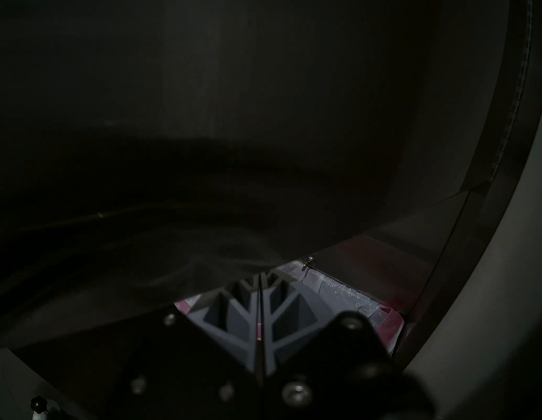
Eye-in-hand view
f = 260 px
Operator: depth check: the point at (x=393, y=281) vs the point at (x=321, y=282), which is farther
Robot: point at (x=321, y=282)
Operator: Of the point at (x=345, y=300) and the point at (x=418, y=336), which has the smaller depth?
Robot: point at (x=418, y=336)
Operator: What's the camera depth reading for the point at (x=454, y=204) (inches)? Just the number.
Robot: 13.2
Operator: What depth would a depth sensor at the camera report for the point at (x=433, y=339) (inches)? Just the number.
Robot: 12.8
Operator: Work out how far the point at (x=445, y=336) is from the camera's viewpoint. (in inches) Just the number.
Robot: 12.2
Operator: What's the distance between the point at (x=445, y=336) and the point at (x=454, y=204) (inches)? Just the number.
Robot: 7.0
